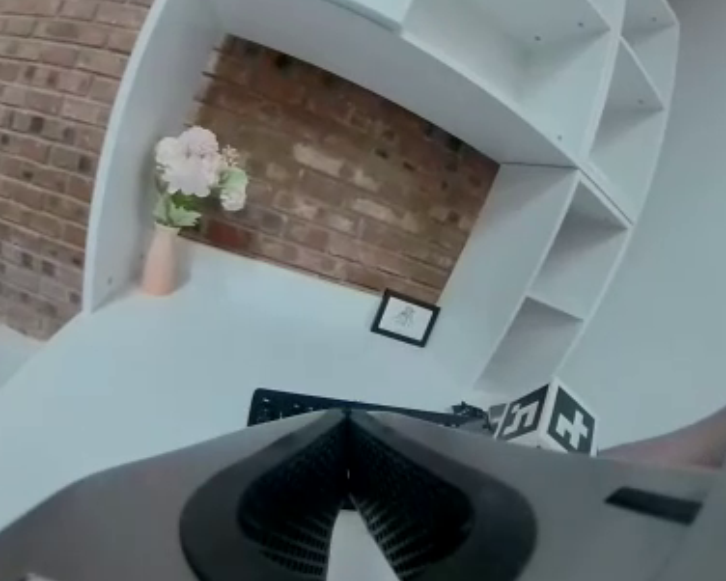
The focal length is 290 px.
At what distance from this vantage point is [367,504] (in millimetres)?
102

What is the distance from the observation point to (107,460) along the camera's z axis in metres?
0.192

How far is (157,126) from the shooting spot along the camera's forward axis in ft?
1.159

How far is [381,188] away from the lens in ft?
2.255

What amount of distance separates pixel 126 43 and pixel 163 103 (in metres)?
0.331

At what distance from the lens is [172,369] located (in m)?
0.333

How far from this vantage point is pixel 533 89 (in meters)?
0.550

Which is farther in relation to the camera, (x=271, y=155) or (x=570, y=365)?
(x=570, y=365)

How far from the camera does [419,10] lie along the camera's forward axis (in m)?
0.470

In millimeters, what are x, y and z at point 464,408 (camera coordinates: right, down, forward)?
(190, 221, 519)

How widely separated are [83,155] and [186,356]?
1.864 feet

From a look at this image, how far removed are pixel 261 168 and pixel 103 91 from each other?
423 millimetres

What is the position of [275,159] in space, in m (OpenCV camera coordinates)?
(-0.195, -0.294, 0.596)

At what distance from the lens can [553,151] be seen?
17.59 inches

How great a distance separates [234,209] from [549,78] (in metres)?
0.729

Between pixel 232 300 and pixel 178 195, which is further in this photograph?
pixel 232 300

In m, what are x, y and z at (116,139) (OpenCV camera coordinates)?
(-0.305, -0.184, 0.264)

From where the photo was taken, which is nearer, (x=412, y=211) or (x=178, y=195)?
(x=178, y=195)

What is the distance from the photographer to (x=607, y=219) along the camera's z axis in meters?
0.583

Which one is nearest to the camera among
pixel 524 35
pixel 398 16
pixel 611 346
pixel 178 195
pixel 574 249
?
pixel 398 16

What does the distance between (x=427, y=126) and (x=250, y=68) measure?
0.437m

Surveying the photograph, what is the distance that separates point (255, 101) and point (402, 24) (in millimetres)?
387

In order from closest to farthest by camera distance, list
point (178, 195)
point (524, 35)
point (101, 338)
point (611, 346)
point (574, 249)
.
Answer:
point (101, 338) → point (178, 195) → point (524, 35) → point (574, 249) → point (611, 346)
